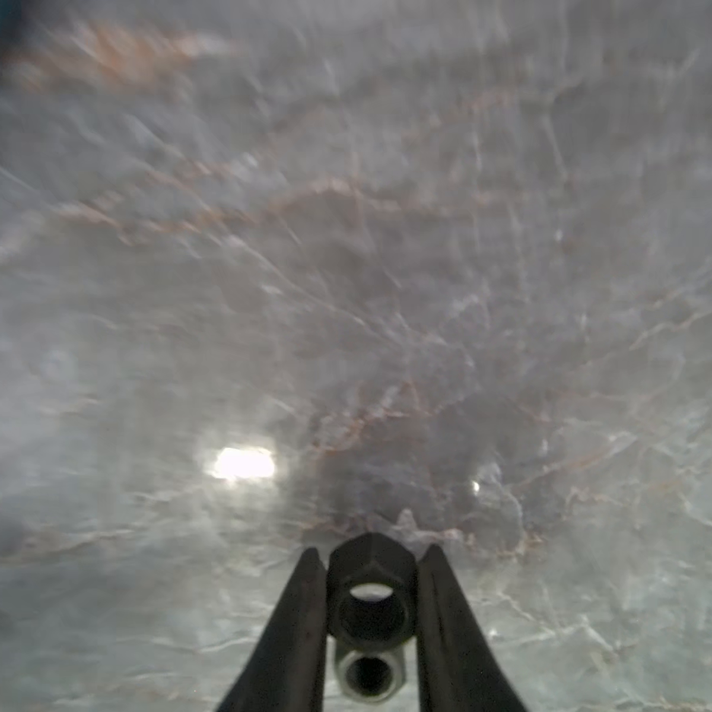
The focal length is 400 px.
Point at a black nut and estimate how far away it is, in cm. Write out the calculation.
Location: (372, 569)
Edges: (328, 592), (415, 592)
Apparent size = 415 − 328 = 87 px
True size ≈ 1.8 cm
Distance from the camera = focal length × true size ÷ apparent size = 400 × 1.8 ÷ 87 = 8.3 cm
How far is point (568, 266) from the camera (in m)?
0.092
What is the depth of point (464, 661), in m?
0.059
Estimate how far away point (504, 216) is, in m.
0.090
